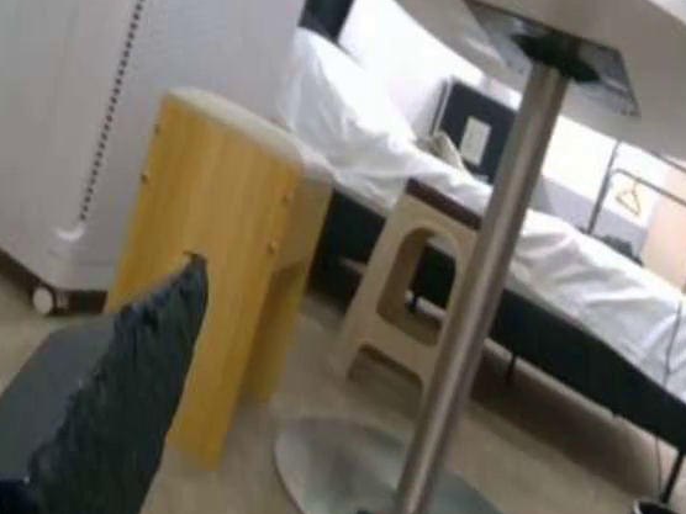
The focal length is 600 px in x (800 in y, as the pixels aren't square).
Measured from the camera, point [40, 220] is 118cm away.
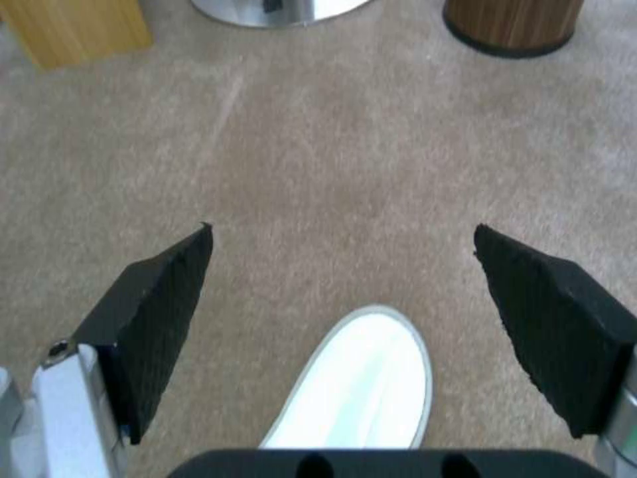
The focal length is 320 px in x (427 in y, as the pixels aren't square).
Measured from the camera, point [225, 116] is 52cm away.
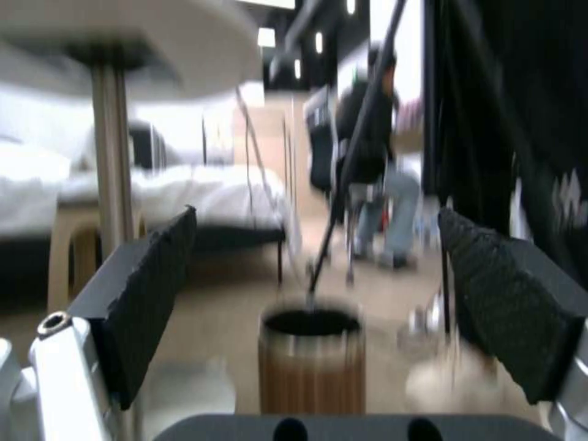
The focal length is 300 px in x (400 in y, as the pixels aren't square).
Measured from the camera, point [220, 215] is 168cm away.
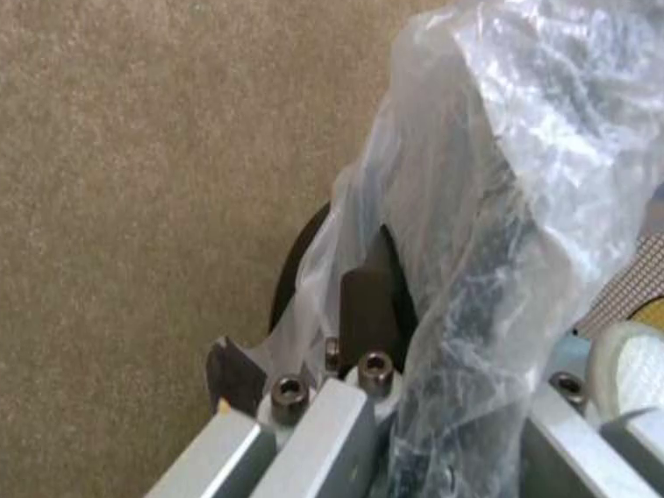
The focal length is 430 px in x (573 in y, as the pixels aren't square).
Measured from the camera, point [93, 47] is 38cm away.
